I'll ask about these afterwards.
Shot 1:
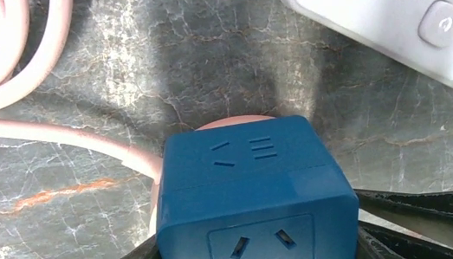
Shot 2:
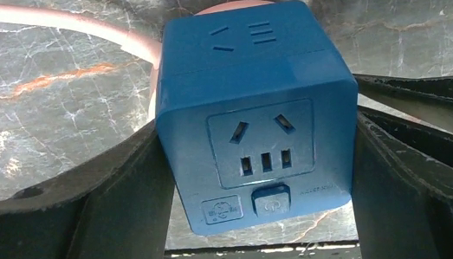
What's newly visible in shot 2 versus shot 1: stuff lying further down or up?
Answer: Down.
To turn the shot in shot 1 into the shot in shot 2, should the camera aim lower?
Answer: Yes.
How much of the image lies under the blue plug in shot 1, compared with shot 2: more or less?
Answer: Less.
